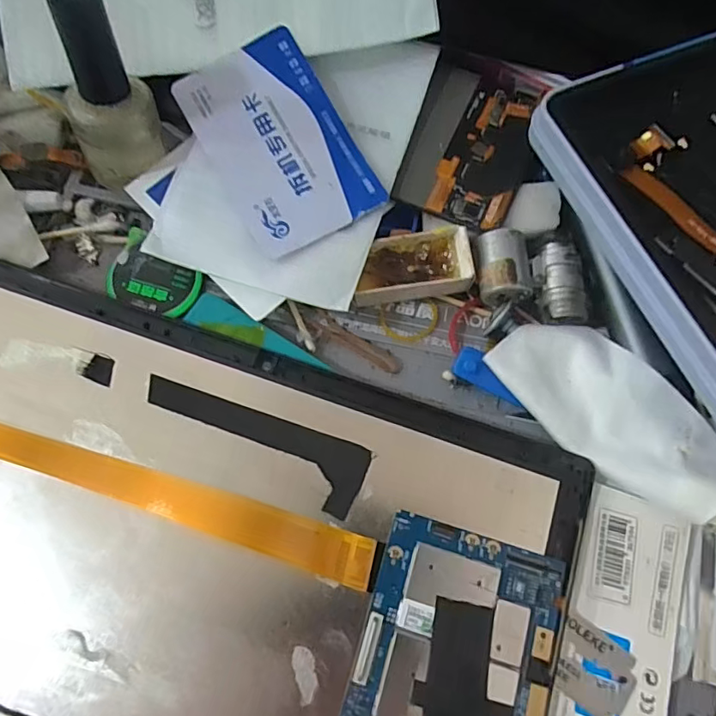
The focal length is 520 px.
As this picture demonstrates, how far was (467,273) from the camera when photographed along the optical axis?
19.7 centimetres

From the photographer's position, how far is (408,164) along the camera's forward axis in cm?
21.1

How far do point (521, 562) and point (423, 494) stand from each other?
3.7 centimetres

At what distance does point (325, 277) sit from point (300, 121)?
2.62 inches

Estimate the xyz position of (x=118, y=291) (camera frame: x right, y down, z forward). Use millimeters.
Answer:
(-96, -27, 210)

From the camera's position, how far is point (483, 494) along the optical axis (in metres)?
0.175

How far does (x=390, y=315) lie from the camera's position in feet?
0.700

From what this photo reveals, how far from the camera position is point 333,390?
0.618 ft

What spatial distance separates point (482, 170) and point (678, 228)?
3.02 inches

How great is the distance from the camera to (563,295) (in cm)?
19.9

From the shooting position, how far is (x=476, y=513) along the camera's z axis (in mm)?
172

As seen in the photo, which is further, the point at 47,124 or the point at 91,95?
the point at 47,124

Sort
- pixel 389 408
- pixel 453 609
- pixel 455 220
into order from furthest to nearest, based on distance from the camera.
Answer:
pixel 455 220 > pixel 389 408 > pixel 453 609

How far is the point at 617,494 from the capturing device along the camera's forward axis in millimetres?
183

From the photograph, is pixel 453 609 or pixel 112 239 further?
pixel 112 239

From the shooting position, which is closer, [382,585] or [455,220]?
[382,585]

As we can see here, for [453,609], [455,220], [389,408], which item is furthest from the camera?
[455,220]

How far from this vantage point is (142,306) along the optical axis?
207 mm

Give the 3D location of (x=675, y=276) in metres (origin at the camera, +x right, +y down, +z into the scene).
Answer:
(0.096, -0.025, 0.159)

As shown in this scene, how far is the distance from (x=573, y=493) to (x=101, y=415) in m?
0.163

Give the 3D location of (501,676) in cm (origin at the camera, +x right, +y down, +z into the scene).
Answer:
(4.3, 9.5, 15.7)

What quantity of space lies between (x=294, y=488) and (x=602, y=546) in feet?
0.346

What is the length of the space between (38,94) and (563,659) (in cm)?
28.8
